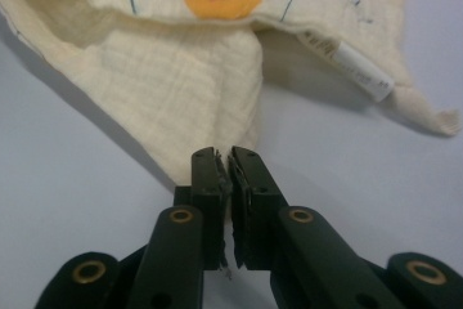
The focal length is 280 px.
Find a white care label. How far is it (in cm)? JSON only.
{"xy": [359, 68], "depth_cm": 11.6}
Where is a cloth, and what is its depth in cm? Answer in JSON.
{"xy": [160, 57], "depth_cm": 14.5}
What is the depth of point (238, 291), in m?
0.106
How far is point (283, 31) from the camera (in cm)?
16.4
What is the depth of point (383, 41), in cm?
13.6
